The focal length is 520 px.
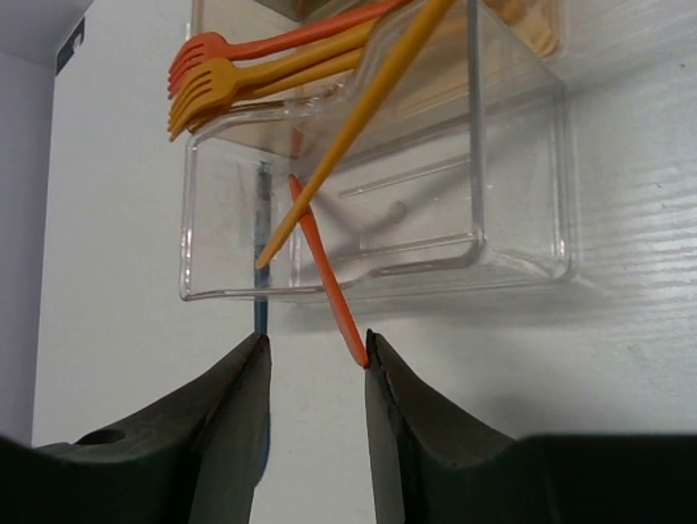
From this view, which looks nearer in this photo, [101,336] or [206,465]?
[206,465]

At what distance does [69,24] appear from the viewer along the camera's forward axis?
651mm

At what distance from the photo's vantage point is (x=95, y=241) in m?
0.514

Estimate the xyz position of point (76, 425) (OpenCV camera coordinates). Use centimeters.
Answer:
(-27.3, 16.3, 50.2)

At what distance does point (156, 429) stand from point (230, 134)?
196 mm

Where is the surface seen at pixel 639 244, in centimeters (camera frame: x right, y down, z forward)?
(9.1, -0.6, 16.3)

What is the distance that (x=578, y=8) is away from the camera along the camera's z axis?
188 millimetres

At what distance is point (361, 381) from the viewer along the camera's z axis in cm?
23.8

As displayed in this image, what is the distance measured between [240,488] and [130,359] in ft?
1.188

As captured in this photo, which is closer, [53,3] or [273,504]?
[273,504]

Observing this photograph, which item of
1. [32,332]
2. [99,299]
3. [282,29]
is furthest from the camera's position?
[32,332]

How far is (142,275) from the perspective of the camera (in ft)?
1.399

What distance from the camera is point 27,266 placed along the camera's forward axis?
67.6 centimetres

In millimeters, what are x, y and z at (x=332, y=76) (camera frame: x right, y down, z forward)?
(-7, -80, 226)

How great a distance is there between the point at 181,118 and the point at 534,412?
201 millimetres

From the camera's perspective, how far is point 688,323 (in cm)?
15.1

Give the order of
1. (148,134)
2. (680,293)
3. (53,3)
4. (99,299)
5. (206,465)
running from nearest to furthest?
(206,465), (680,293), (148,134), (99,299), (53,3)

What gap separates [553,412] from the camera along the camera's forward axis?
0.572ft

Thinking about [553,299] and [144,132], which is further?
[144,132]

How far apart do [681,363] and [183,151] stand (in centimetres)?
35.3

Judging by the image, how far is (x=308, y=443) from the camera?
0.846ft
